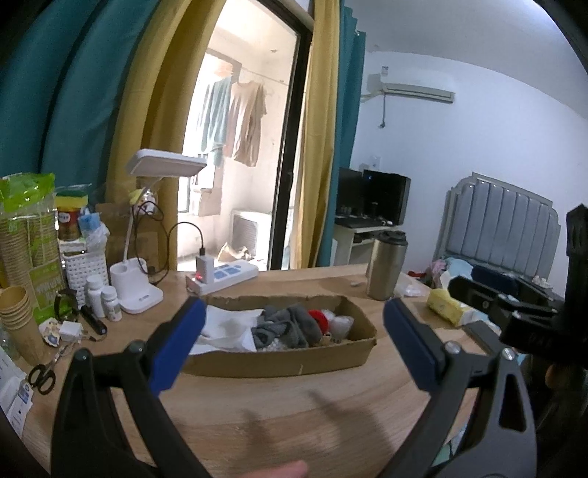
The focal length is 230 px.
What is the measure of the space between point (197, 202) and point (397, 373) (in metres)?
2.523

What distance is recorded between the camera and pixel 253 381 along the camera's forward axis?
0.266 meters

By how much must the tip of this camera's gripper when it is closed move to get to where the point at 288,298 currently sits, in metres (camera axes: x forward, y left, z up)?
(0.249, 0.007, -0.069)

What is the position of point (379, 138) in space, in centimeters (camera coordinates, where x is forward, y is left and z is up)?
(207.0, -90.9, 103.6)

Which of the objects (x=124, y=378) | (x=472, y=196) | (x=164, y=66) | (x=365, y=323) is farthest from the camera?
(x=472, y=196)

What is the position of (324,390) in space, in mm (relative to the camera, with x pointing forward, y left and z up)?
(261, -45, -214)

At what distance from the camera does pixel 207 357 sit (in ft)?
0.777

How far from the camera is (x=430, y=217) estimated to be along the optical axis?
191.5 cm

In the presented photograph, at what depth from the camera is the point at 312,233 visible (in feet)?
3.987

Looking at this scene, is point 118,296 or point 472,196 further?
point 472,196

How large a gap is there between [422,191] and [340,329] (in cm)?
207.1

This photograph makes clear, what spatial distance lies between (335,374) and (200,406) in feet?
0.654

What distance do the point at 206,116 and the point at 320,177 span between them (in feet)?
3.600

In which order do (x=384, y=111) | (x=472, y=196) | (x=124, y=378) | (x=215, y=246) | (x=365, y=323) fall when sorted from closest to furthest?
(x=124, y=378) → (x=365, y=323) → (x=472, y=196) → (x=384, y=111) → (x=215, y=246)

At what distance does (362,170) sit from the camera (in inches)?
85.18

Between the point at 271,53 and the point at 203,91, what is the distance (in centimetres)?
71.1

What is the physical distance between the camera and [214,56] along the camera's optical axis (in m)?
1.371

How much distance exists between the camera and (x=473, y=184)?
62.82 inches

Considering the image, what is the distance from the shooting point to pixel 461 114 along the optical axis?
60.22 inches

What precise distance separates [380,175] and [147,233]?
6.323ft

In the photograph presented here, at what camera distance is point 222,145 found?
1493 mm

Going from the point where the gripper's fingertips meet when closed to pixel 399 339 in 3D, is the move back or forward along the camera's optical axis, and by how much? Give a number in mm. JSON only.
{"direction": "back", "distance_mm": 39}

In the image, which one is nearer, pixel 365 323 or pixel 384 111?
pixel 365 323

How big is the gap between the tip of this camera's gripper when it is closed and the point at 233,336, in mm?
191

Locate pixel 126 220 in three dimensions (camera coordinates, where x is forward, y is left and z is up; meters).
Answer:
(0.389, 0.356, 0.038)

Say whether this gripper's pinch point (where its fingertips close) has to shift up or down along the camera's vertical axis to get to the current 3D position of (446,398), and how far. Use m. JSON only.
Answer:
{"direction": "down", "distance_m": 0.016}

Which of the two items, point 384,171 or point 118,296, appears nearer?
point 118,296
